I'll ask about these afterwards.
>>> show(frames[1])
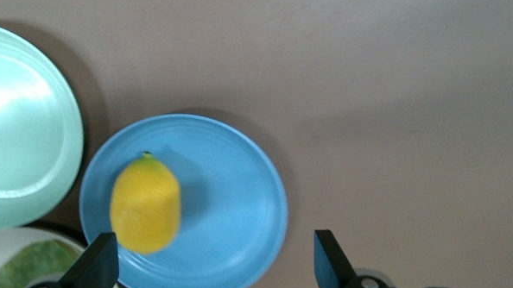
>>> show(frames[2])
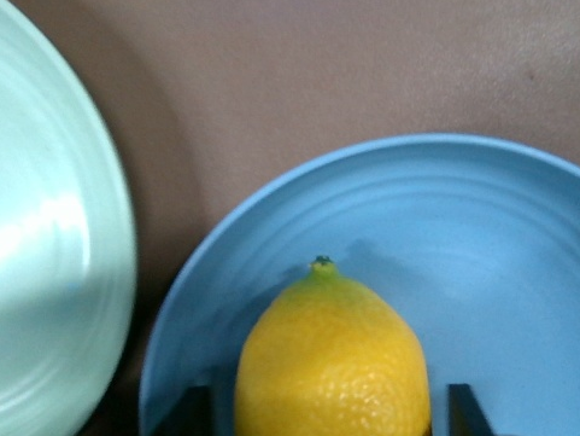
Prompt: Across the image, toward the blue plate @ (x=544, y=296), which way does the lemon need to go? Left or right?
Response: Right

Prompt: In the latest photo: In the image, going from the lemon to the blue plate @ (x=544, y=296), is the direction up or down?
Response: Up

